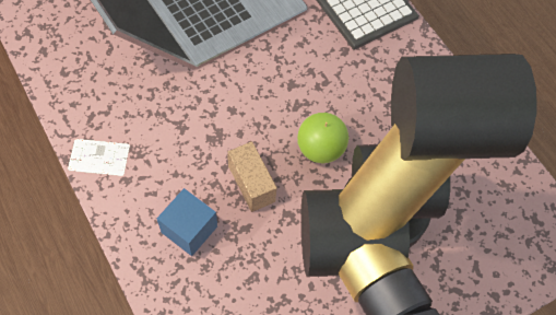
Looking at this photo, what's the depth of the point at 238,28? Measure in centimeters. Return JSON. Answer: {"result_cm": 112.2}
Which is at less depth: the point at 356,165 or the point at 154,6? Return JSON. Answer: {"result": "point at 356,165"}
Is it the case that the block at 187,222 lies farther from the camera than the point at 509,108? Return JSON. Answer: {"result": true}
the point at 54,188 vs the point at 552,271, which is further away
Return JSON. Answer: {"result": "point at 54,188"}
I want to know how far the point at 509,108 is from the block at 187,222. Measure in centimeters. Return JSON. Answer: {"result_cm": 47.0}
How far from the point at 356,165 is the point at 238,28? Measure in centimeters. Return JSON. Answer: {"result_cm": 35.8}
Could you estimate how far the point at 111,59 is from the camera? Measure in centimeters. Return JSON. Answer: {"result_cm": 109.9}
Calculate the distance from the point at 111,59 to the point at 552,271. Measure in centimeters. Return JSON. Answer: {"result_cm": 75.1}
